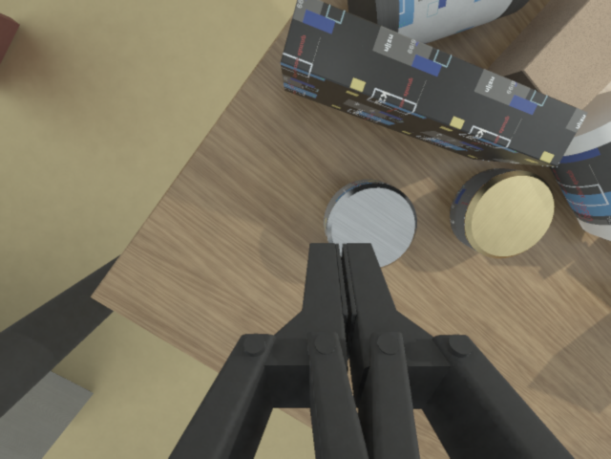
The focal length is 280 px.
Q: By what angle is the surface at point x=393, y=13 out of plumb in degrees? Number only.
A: 62
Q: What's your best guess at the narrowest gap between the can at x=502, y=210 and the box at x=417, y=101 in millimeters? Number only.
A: 14
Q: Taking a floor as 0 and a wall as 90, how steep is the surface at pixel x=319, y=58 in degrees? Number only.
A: 0
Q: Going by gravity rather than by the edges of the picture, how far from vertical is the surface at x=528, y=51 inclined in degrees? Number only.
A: 0
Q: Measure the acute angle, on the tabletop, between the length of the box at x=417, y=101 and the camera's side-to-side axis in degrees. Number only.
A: 18
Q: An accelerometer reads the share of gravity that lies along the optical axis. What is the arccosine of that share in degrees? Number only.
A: 17
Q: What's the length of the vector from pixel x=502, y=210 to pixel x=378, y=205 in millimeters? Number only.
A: 116
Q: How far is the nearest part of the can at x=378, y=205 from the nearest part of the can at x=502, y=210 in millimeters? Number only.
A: 45
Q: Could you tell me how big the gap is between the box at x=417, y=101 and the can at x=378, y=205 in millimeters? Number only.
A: 48
